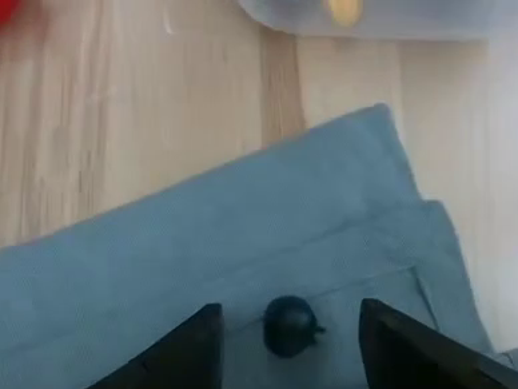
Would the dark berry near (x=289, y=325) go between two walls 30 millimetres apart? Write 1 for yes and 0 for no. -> 1
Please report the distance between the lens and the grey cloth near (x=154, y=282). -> The grey cloth near (x=154, y=282) is at a depth of 114 millimetres.
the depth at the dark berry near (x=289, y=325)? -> Along the camera's viewing axis, the dark berry near (x=289, y=325) is 111 millimetres out.
